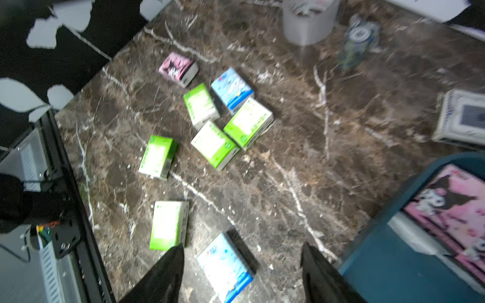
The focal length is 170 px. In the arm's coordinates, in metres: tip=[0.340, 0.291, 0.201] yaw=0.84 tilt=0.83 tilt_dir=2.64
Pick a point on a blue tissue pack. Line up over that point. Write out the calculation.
Blue tissue pack: at (228, 272)
Spot straight below the gripper: (269, 231)
Error right in the image ≈ -0.059 m
Error up in the image ≈ -0.049 m
Image right, in the arm's axes = (cos(yaw), sin(yaw)) = (cos(0.84), sin(0.84)) = (0.667, 0.745)
Image up, in the arm's axes = (-sin(yaw), cos(yaw)) = (-0.745, 0.667)
Move = error right × image right + error up × image up = -0.059 × (0.667, 0.745) + (-0.049) × (-0.745, 0.667) = (-0.003, -0.077) m
Target = tip + move = (0.340, 0.291) + (-0.003, -0.077) = (0.337, 0.214) m
Length of the move = √((-0.003)² + (-0.077)²) = 0.077 m
Already lined up (within 0.02 m)? 0.077 ≥ 0.02, so no
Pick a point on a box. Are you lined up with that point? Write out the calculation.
Box: at (213, 143)
Spot straight below the gripper: (269, 231)
Error right in the image ≈ -0.090 m
Error up in the image ≈ 0.134 m
Image right, in the arm's axes = (cos(yaw), sin(yaw)) = (cos(0.84), sin(0.84)) = (0.667, 0.745)
Image up, in the arm's axes = (-sin(yaw), cos(yaw)) = (-0.745, 0.667)
Move = error right × image right + error up × image up = -0.090 × (0.667, 0.745) + 0.134 × (-0.745, 0.667) = (-0.160, 0.022) m
Target = tip + move = (0.340, 0.291) + (-0.160, 0.022) = (0.180, 0.313) m
Length of the move = √((-0.160)² + 0.022²) = 0.162 m
Lined up (within 0.02 m)? 0.162 ≥ 0.02, so no
